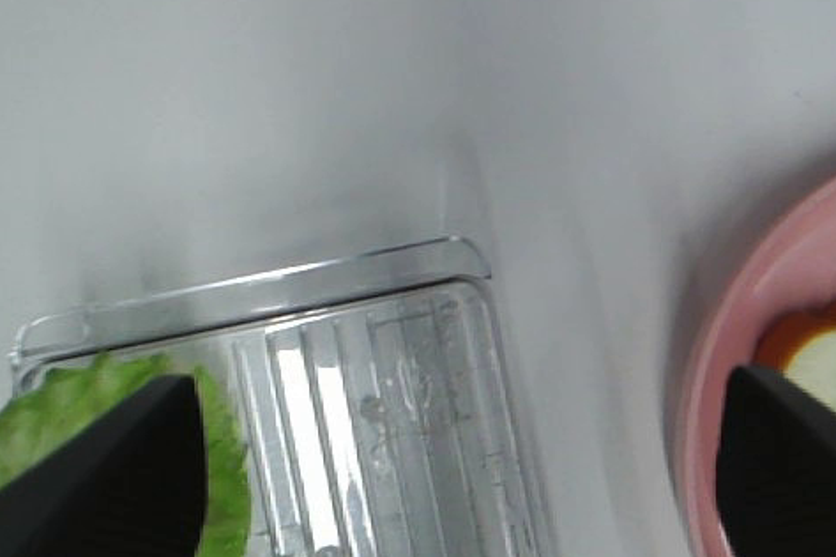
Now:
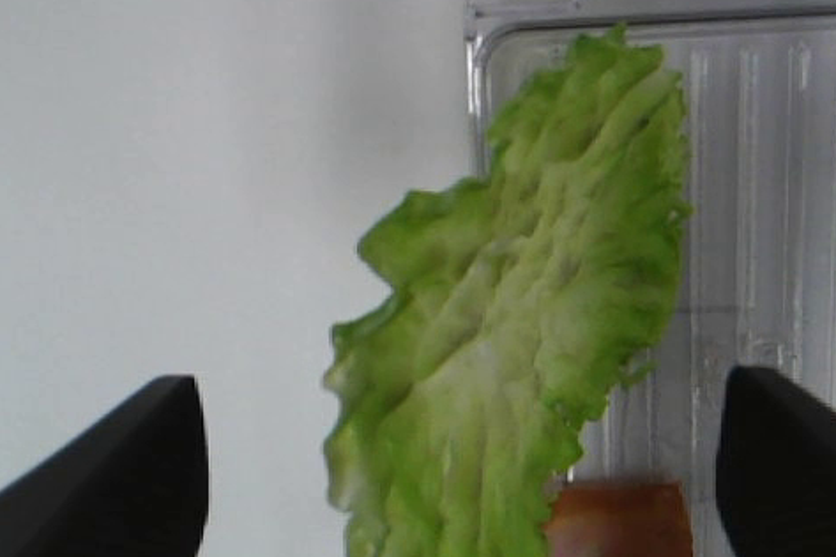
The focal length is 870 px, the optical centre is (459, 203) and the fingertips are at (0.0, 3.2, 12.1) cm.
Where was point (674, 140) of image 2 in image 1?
[213, 409]
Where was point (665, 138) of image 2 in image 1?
[205, 409]
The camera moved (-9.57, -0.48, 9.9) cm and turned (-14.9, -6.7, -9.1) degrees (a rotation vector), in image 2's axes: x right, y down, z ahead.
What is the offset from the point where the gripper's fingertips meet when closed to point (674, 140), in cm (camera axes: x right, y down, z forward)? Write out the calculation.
Match in image 1: (213, 409)
Lens distortion: small
With the camera's turn undone = (213, 409) rotated by (14.9, 6.7, 9.1) degrees = (314, 146)
Parallax in x = 314 - 674 = -360 px
Pixels from centre = 314 - 459 = -145 px
Depth = (focal length * move right - pixels from centre * move ahead) / parallax = (870 * (-9.57) - (-145) * 9.9) / (-360) = (-8325.9 - (-1435.5)) / (-360) = -6890.4 / (-360) = 19.1 cm
Right of the camera = (x - centre x) * depth / focal length = (674 - 459) * 19.1 / 870 = 4.7 cm
Down from the camera = (y - centre y) * depth / focal length = (140 - 203) * 19.1 / 870 = -1.4 cm
Offset = (right, down, depth) - fingertips = (4.7, -1.4, 19.1) - (0.0, 3.2, 12.1) = (4.7, -4.6, 7.0) cm
Is that point where the fingertips would close? no
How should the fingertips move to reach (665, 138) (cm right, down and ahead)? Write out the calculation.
Match in image 1: (205, 409)
Lens distortion: small
With the camera's turn undone = (205, 409) rotated by (14.9, 6.7, 9.1) degrees = (306, 145)
Parallax in x = 306 - 665 = -359 px
Pixels from centre = 306 - 459 = -153 px
Depth = (focal length * move right - pixels from centre * move ahead) / parallax = (870 * (-9.57) - (-153) * 9.9) / (-359) = (-8325.9 - (-1514.7)) / (-359) = -6811.2 / (-359) = 19.0 cm
Right of the camera = (x - centre x) * depth / focal length = (665 - 459) * 19.0 / 870 = 4.5 cm
Down from the camera = (y - centre y) * depth / focal length = (138 - 203) * 19.0 / 870 = -1.4 cm
Offset = (right, down, depth) - fingertips = (4.5, -1.4, 19.0) - (0.0, 3.2, 12.1) = (4.5, -4.6, 6.9) cm
Is that point where the fingertips would close? no
